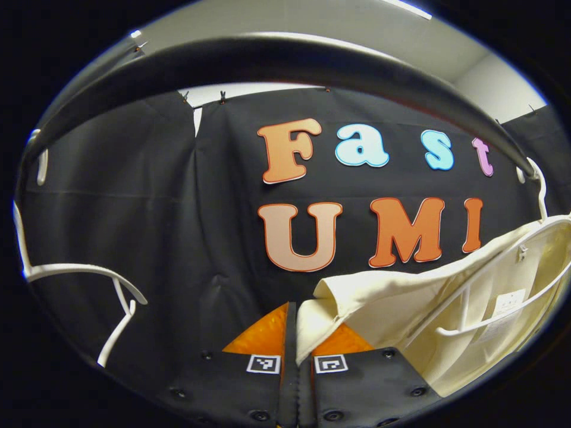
Pixel (241, 156) lies at roughly 76.5 cm from the camera.
Comparing how far pixel (151, 241) and pixel (345, 355) are from the camera, the farther is pixel (151, 241).
The distance separating pixel (279, 186) and pixel (230, 262) is roughly 40.2 cm.
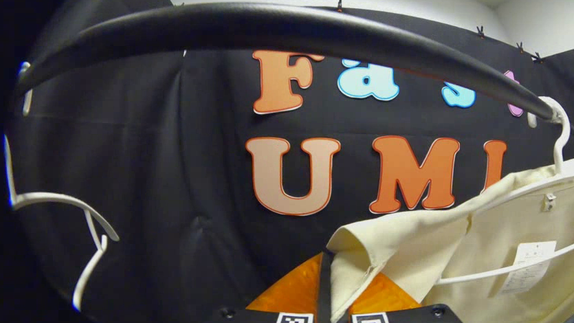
Pixel (199, 73) lies at roughly 76.9 cm from the camera.
Comparing how far pixel (385, 286) and pixel (430, 131) are from the camera, the farther is pixel (430, 131).
The distance separating pixel (199, 73) and pixel (284, 270) is roughly 93.9 cm.
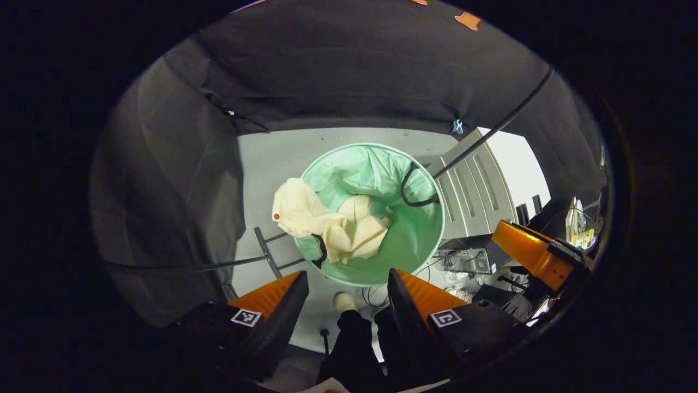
The shoe at (343, 301) lies at roughly 67.3 cm from the camera.
Comparing how far pixel (460, 279) and the grey cabinet at (474, 191) are from the camera, the farther is pixel (460, 279).
The distance separating the grey cabinet at (474, 191) and the shoe at (343, 301) is roughly 75.9 cm.
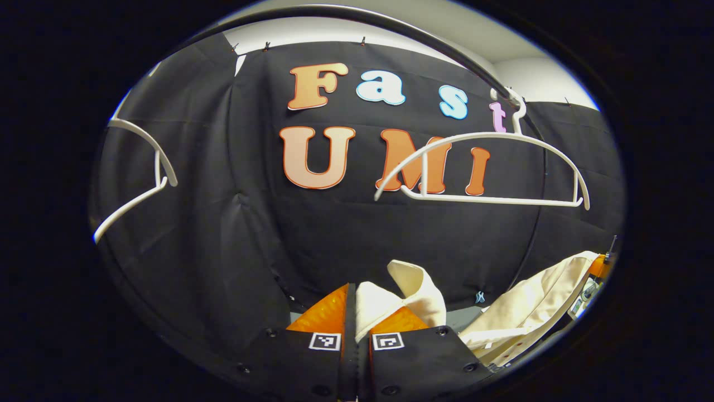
Pixel (237, 114) lies at roughly 55.9 cm from the camera.
Comparing how far pixel (497, 225) and pixel (382, 77) are from the camera, the farther is pixel (497, 225).
The distance separating pixel (392, 161) and pixel (390, 280) is roughly 75.2 cm.
